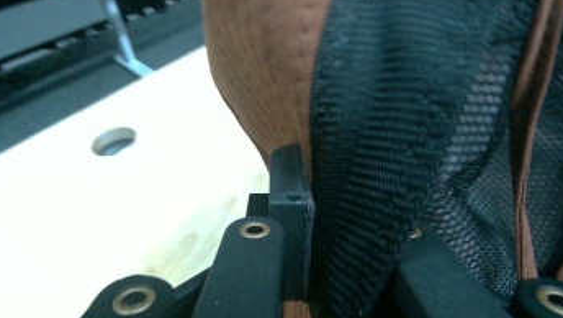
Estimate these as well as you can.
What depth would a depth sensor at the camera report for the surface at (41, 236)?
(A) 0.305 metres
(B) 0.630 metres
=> A
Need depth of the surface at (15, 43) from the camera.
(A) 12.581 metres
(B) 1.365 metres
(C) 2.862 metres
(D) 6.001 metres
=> B
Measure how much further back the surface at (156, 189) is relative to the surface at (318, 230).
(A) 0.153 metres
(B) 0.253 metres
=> B
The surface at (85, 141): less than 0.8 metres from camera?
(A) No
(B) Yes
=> B
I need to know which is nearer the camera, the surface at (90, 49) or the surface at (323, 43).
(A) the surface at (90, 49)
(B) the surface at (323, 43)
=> B
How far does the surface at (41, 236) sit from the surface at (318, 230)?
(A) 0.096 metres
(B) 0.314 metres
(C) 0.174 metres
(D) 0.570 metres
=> B
